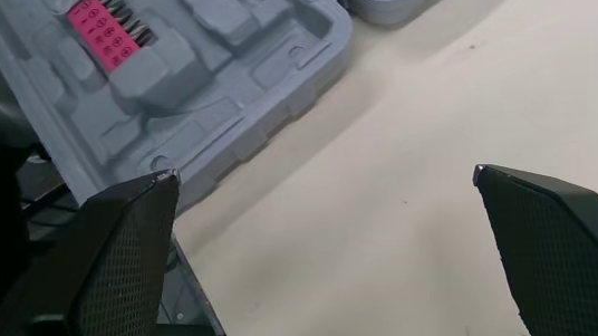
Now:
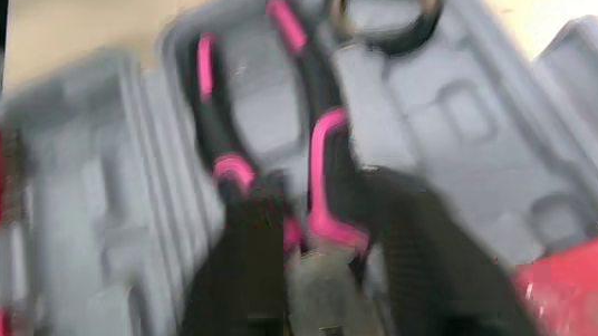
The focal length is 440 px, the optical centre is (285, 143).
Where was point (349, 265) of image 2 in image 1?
out of view
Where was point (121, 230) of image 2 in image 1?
out of view
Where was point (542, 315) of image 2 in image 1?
out of view
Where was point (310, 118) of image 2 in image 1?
out of view
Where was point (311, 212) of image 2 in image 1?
out of view
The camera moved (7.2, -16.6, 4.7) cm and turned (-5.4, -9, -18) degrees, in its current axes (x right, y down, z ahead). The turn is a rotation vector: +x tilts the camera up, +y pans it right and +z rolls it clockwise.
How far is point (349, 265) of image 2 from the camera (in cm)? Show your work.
Match in image 1: out of view, so can't triangulate
Depth by eye ≈ 12.1 cm
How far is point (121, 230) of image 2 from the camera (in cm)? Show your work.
Match in image 1: out of view, so can't triangulate
Depth by eye ≈ 17.2 cm
